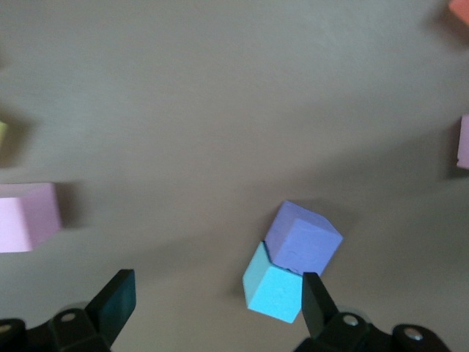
(1) If this photo were printed on clear film and viewed from the back, would the cube at pixel x=30, y=218 be on the right or left of the purple block at pixel x=302, y=241?
a. right
b. left
Solution: a
(2) If a scanner bar swept this photo starting at its right side, which would it pass over later, the cube at pixel x=30, y=218 or the purple block at pixel x=302, y=241?
a. the cube
b. the purple block
Solution: a
